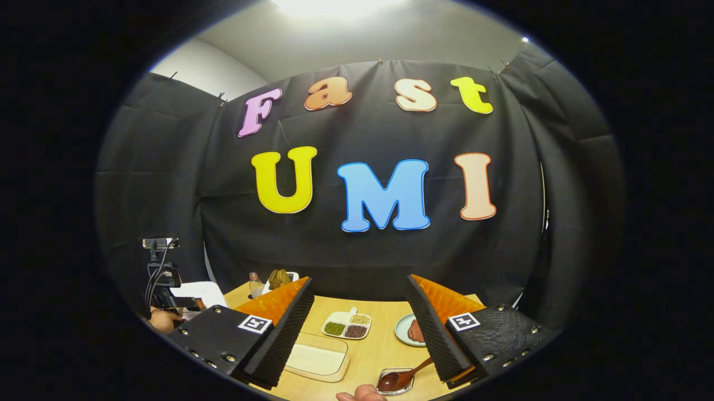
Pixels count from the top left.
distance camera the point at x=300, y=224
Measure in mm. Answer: Somewhere near 715 millimetres.
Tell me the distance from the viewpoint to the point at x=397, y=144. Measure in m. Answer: 0.651 metres or so.
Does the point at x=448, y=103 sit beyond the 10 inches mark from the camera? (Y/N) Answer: Y
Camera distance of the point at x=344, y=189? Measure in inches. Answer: I'd estimate 26.9 inches.
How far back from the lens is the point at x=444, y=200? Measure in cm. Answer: Its depth is about 62.5 centimetres.
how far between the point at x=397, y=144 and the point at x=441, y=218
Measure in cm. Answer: They're about 36.6 centimetres apart.
